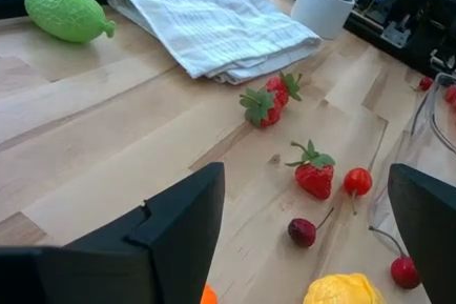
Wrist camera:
> Check whether the cloth at column 228, row 36 sits less than 30 in away from the jaw tips. Yes or no?
yes
> If the end effector travels 0.8 in straight along where it's pointed, does it stop short of the yellow fruit at column 335, row 288? Yes or no?
yes
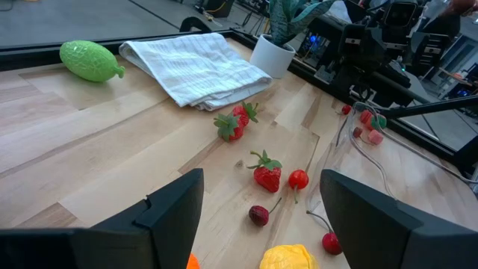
> Check whether the cloth at column 205, row 75 sits less than 10 in away from the jaw tips. Yes or no?
no
> If the end effector travels 20 in straight along where it's pointed, does it stop short of the lime-green fruit at column 88, row 60? Yes or no?
no
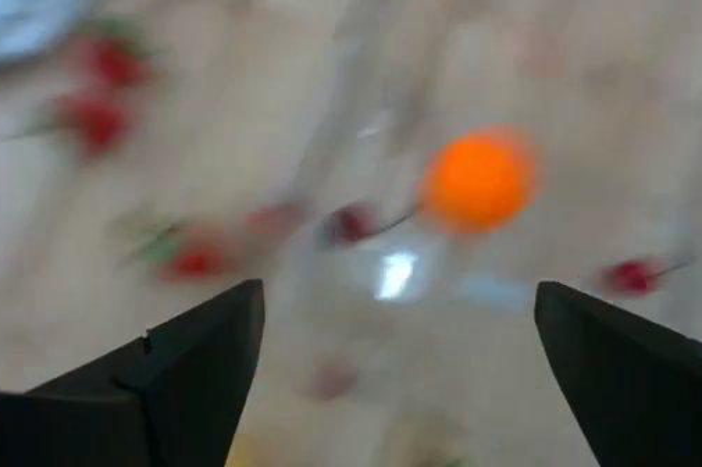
> Check whether the orange fruit at column 476, row 189 sits less than 2 in away from the jaw tips. Yes or no?
no
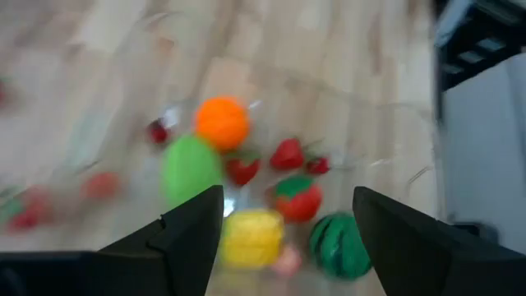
> Check whether the strawberry at column 288, row 159 sits less than 4 in away from the jaw tips. Yes or no?
no
